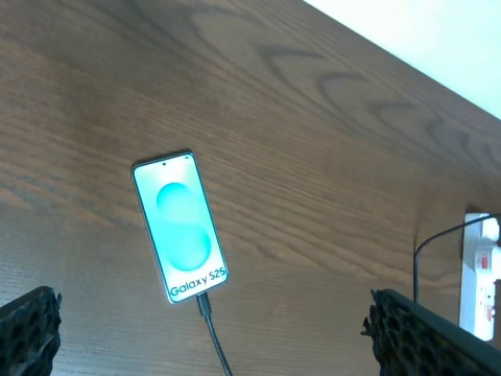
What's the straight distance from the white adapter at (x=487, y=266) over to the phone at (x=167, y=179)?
That's roughly 20.6 in.
